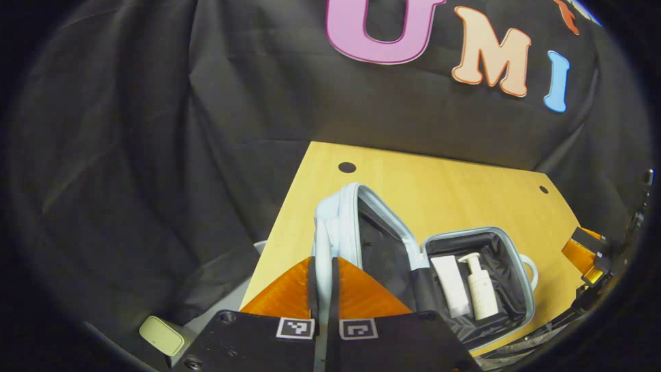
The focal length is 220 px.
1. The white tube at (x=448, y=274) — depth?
Around 0.335 m
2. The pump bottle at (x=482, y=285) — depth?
Around 0.284 m
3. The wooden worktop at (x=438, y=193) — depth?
Around 0.576 m
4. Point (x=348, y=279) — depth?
Around 0.110 m
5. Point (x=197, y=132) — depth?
Around 0.580 m
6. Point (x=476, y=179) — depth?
Around 0.634 m
